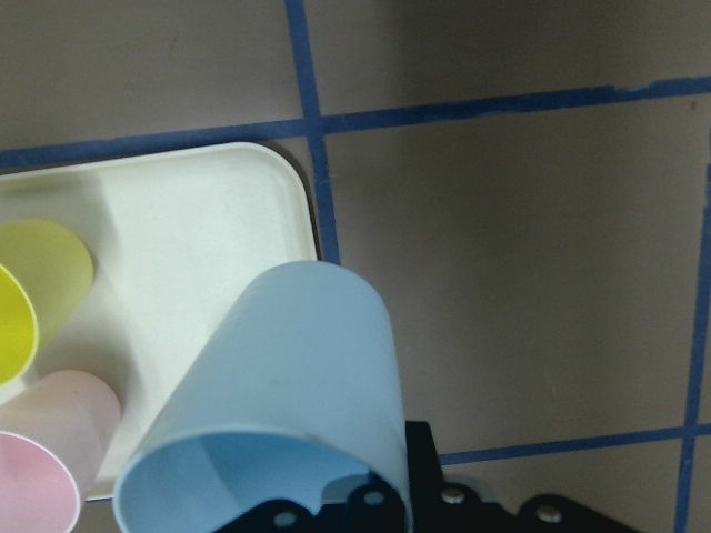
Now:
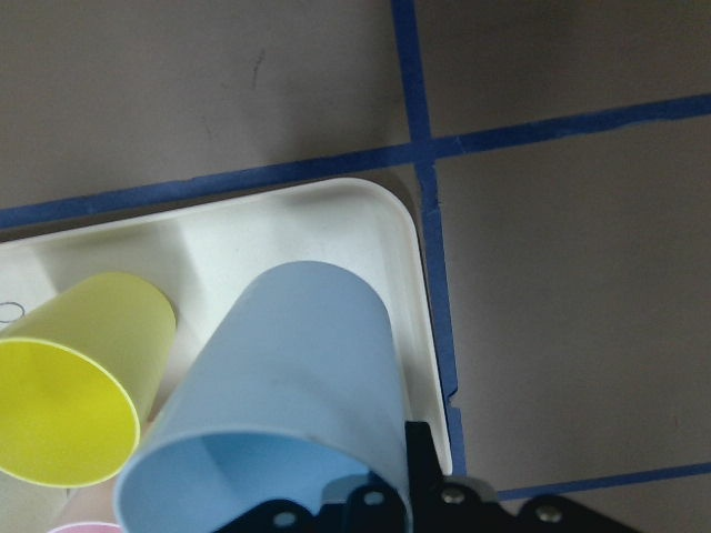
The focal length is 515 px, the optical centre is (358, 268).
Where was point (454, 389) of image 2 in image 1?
hidden
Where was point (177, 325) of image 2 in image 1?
[95, 275]
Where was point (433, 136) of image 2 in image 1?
[322, 113]
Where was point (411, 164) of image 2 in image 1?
[304, 137]
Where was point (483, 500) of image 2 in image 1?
on the gripper
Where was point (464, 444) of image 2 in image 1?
hidden
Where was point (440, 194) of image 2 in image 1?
[329, 166]
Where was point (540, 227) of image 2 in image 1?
[417, 200]
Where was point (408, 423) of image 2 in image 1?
on the gripper
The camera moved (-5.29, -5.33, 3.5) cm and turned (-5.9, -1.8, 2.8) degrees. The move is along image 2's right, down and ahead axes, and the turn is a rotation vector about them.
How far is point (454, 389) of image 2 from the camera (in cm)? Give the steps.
Match in image 1: hidden, so can't triangulate
Estimated depth ≈ 31.0 cm
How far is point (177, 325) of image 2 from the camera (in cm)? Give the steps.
Match in image 1: (95, 275)
Lens distortion: small
Without the rotation = (95, 275) rotated by (5.9, 1.8, -2.8) degrees = (114, 234)
Disparity in y = 234 − 325 = -91 px
Pixels from centre = 234 − 268 = -34 px
Depth = (focal length × move down − pixels from centre × move ahead) ÷ disparity = (515 × (-5.33) − (-34) × 3.5) ÷ (-91) = (-2744.95 − (-119)) ÷ (-91) = -2625.95 ÷ (-91) = 28.9 cm
